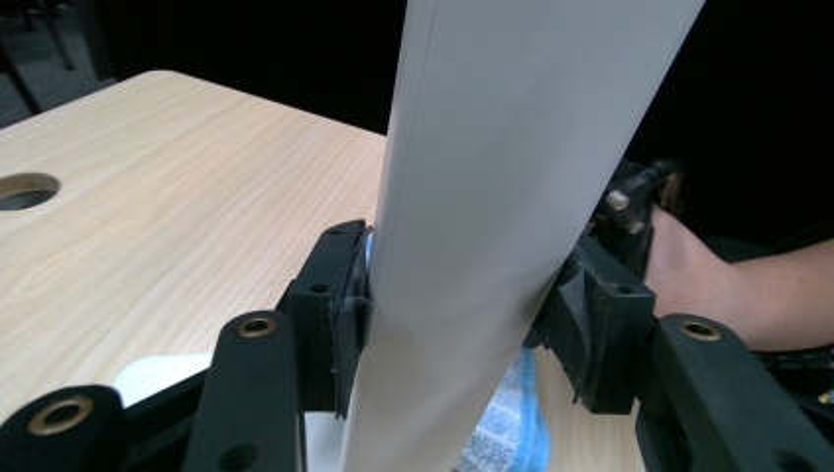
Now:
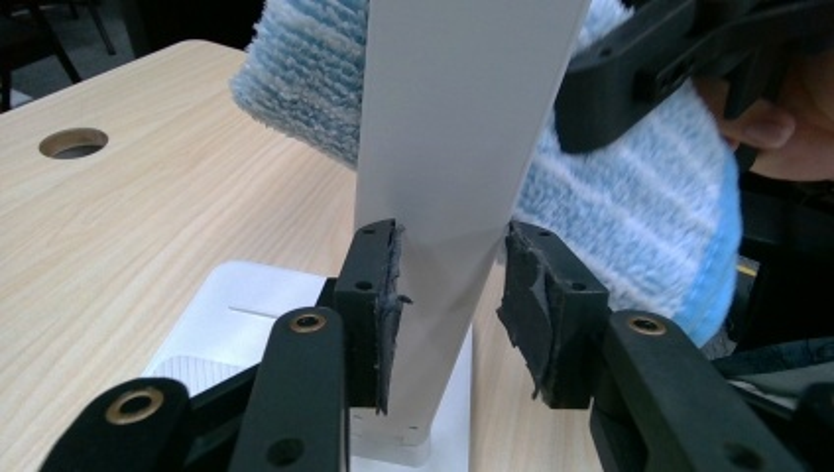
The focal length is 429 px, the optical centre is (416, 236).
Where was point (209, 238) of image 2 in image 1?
[176, 304]
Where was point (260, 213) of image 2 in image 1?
[233, 271]
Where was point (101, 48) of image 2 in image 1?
[58, 63]
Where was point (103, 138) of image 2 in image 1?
[54, 184]
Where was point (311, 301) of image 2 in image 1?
hidden
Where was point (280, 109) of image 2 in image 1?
moved
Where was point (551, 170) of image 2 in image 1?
moved
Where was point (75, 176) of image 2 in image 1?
[20, 231]
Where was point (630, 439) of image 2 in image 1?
on the gripper
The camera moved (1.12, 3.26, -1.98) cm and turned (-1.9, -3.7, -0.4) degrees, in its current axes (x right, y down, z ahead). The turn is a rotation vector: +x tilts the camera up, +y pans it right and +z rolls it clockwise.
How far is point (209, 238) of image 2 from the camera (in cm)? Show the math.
Match in image 1: (176, 304)
Lens distortion: small
With the camera's turn undone = (176, 304) rotated by (1.9, 3.7, 0.4) degrees = (212, 286)
Disparity in y = 286 - 238 = 48 px
Pixels from centre = 286 - 236 = 50 px
Depth = (focal length × move down - pixels from centre × move ahead) / disparity = (429 × 3.26 - 50 × (-1.98)) / 48 = (1398.54 - (-99)) / 48 = 1497.54 / 48 = 31.2 cm
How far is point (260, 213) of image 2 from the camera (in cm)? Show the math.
Match in image 1: (233, 271)
Lens distortion: small
With the camera's turn undone = (233, 271) rotated by (1.9, 3.7, 0.4) degrees = (265, 255)
Disparity in y = 255 - 213 = 42 px
Pixels from centre = 255 - 236 = 19 px
Depth = (focal length × move down - pixels from centre × move ahead) / disparity = (429 × 3.26 - 19 × (-1.98)) / 42 = (1398.54 - (-37.62)) / 42 = 1436.16 / 42 = 34.2 cm
